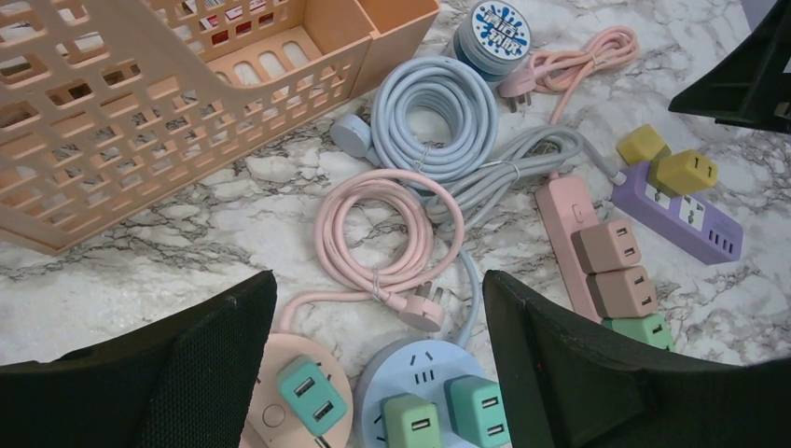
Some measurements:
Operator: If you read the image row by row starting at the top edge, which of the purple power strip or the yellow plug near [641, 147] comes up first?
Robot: the yellow plug
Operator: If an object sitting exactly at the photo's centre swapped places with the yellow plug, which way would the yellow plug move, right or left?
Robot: left
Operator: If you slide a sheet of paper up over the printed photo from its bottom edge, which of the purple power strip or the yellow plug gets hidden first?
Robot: the purple power strip
